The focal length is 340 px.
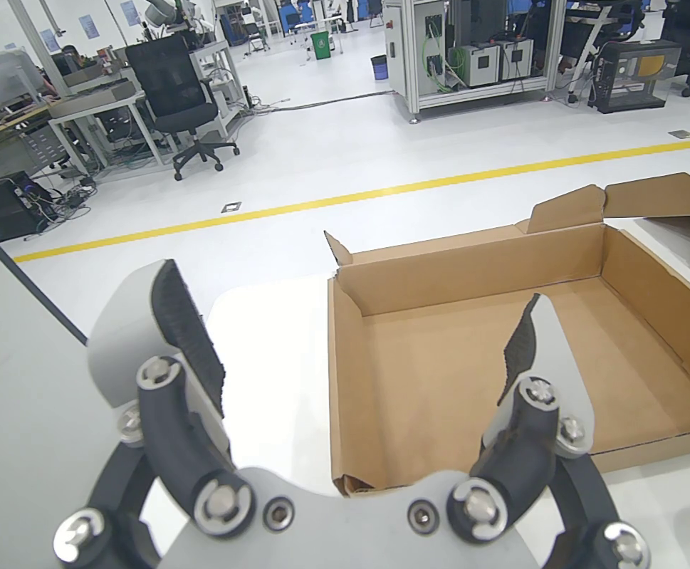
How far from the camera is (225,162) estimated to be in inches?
116.58

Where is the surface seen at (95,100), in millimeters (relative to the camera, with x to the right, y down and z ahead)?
(-2257, -1665, 2944)

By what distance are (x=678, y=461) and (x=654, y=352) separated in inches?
4.21

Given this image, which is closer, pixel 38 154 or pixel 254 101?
pixel 38 154

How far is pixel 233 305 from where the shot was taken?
0.483 meters

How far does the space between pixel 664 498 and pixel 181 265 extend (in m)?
2.040

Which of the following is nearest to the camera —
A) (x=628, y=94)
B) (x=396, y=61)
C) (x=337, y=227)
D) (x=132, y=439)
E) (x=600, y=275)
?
(x=132, y=439)

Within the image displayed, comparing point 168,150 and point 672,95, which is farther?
point 168,150

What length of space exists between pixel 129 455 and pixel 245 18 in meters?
7.640

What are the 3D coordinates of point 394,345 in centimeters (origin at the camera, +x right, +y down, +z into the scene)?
(5.5, 6.6, 37.5)

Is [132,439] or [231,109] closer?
[132,439]

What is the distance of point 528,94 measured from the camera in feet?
9.484

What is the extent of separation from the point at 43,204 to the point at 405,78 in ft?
10.612

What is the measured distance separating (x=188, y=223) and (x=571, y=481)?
249.4 cm

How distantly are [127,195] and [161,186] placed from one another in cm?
32.1

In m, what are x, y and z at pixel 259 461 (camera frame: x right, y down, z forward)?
(-0.079, 0.163, 0.314)

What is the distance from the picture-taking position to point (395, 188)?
2098 mm

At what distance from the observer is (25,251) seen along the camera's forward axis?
8.001 feet

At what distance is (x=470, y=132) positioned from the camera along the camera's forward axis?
98.86 inches

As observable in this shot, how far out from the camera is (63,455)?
469 millimetres

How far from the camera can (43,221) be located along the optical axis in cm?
273.4

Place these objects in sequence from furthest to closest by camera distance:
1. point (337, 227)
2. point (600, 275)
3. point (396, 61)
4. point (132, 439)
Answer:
point (396, 61) → point (337, 227) → point (600, 275) → point (132, 439)

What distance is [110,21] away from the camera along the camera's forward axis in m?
3.436
